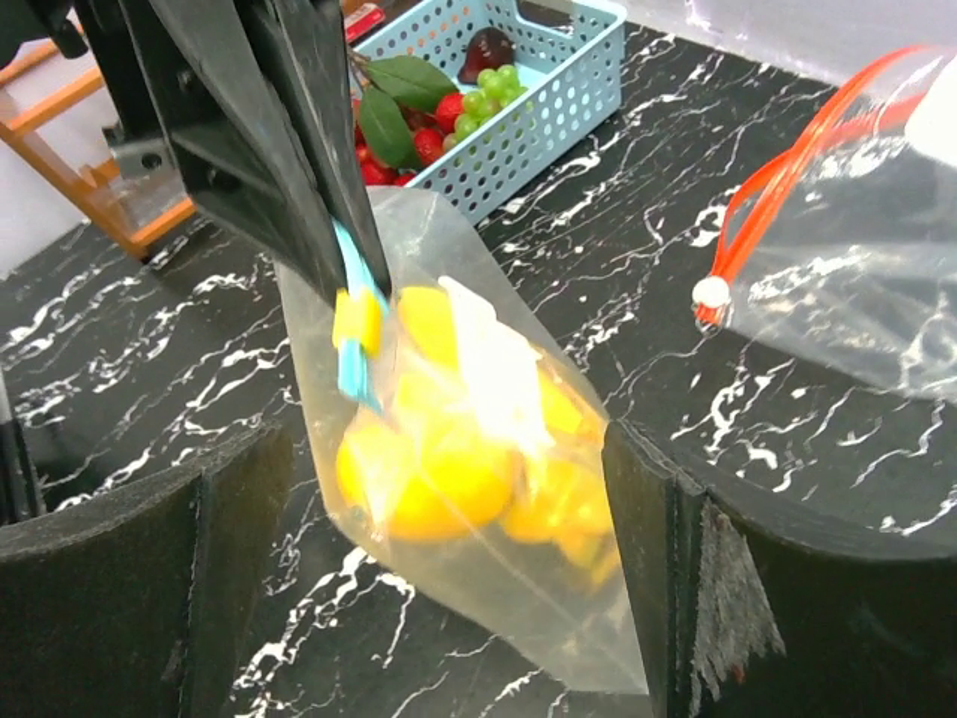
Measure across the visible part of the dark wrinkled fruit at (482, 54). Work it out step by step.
Real size ≈ 4.9 cm
Endpoints: (464, 64), (509, 40)
Size in pixels = √((509 - 464)² + (64 - 40)²) = 51 px
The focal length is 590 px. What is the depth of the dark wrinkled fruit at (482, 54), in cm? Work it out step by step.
Distance from the camera = focal length · real size / size in pixels = 590 · 4.9 / 51 = 56.7 cm
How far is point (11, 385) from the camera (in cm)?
55.4
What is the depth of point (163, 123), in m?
0.170
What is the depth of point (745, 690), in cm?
8.3
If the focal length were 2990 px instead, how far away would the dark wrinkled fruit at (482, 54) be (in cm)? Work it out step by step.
Distance from the camera = focal length · real size / size in pixels = 2990 · 4.9 / 51 = 287.3 cm
